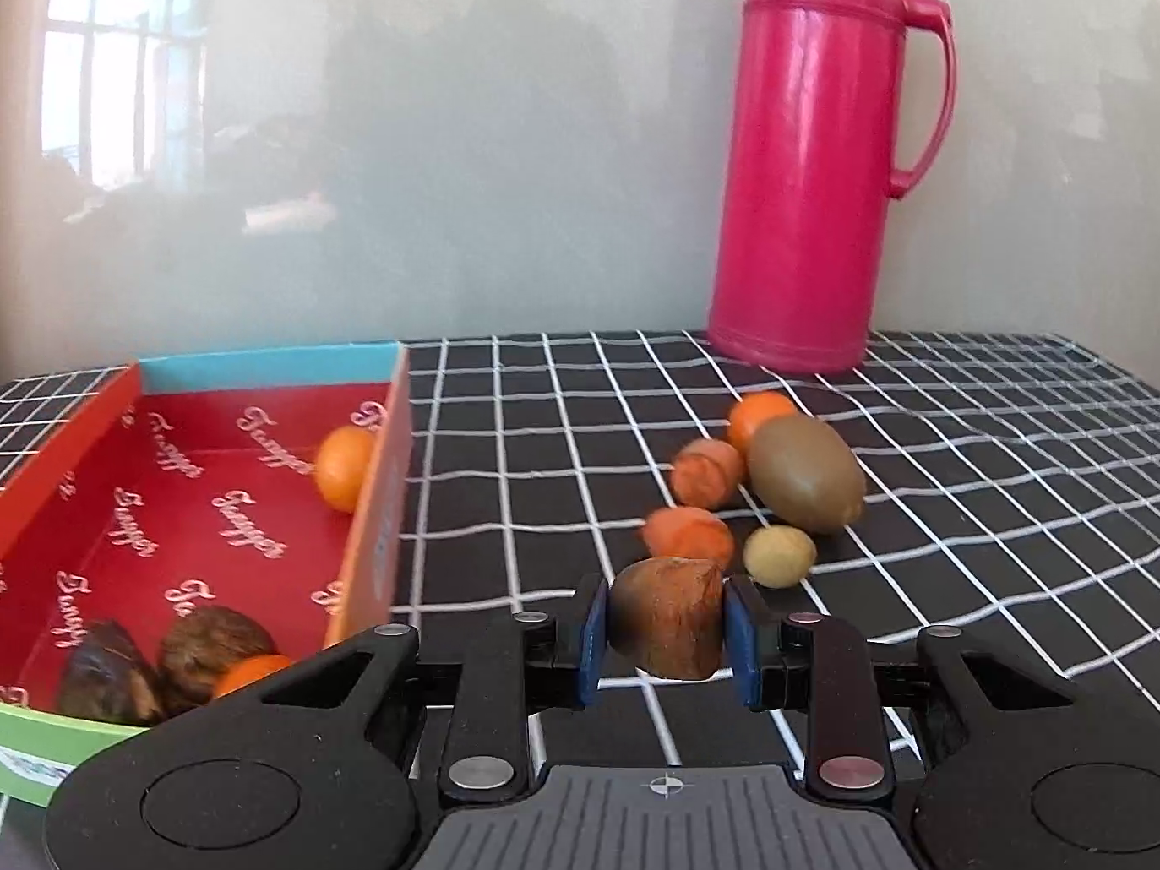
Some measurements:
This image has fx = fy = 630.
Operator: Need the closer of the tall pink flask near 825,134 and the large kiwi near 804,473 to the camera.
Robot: large kiwi
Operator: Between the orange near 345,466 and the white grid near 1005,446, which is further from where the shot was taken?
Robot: white grid
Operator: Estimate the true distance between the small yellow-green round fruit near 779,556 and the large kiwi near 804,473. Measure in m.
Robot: 0.046
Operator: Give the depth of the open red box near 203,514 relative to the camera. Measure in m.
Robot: 0.235
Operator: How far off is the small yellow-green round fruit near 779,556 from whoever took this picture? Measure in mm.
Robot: 234
